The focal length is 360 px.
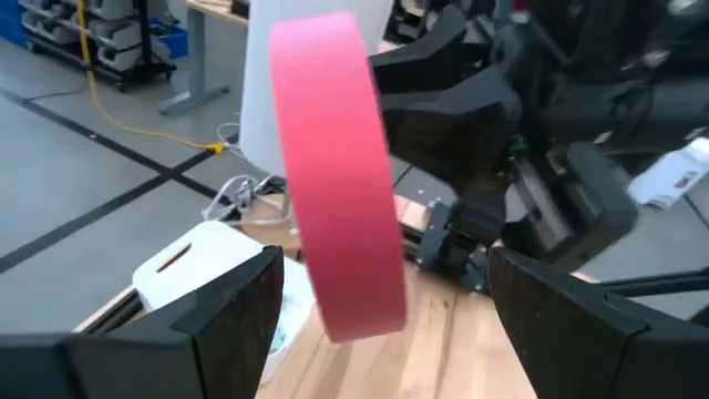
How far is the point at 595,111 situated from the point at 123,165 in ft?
7.481

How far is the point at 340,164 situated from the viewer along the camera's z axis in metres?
0.084

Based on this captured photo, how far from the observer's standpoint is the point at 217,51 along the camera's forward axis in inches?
137.73

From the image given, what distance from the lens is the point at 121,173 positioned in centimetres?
190.6

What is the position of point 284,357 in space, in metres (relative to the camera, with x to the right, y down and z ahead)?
(-0.090, 0.190, 0.440)

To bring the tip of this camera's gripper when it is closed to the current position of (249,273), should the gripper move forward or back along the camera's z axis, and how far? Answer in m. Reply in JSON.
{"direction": "back", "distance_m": 0.025}

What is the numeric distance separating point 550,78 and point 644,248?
317.4 cm

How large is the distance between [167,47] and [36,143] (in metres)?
1.498

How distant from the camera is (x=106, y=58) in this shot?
2525 millimetres

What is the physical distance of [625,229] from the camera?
0.376ft

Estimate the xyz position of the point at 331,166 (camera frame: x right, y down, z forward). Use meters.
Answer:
(-0.006, -0.008, 0.084)

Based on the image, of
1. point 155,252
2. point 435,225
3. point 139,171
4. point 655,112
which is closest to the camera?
point 655,112

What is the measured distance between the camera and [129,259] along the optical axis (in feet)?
4.877

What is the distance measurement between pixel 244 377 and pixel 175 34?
3810 mm

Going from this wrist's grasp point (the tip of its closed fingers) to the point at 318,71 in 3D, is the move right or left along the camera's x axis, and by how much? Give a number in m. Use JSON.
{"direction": "left", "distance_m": 0.020}

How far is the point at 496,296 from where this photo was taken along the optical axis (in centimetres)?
10.2

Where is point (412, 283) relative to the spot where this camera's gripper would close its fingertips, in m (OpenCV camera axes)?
(0.084, 0.118, 0.504)

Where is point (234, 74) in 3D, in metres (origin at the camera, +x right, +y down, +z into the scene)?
(-1.108, -1.155, 3.216)

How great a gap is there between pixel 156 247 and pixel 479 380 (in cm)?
150.8

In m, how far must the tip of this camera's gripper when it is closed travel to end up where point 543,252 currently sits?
0.074

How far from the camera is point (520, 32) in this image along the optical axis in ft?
0.526

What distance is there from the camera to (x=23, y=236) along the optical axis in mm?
1456

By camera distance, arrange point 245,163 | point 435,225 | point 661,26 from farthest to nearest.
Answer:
point 245,163, point 435,225, point 661,26

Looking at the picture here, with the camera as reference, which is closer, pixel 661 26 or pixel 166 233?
pixel 661 26

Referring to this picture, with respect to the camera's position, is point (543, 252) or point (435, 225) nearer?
point (543, 252)

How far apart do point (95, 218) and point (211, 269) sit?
1.474 meters

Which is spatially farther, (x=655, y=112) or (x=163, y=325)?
(x=655, y=112)
